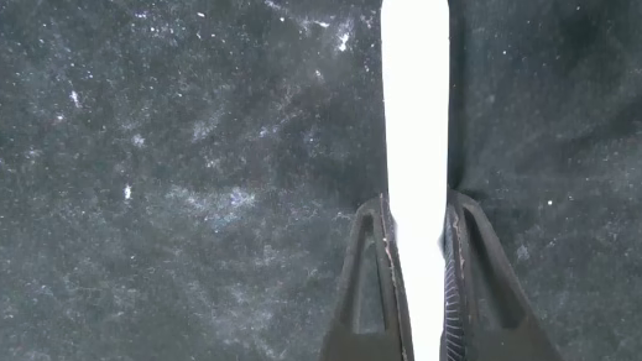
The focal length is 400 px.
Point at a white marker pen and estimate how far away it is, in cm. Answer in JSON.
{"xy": [415, 100], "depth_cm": 9.8}
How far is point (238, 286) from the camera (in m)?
0.13
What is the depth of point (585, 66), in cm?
10.0
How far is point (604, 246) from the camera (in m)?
0.12
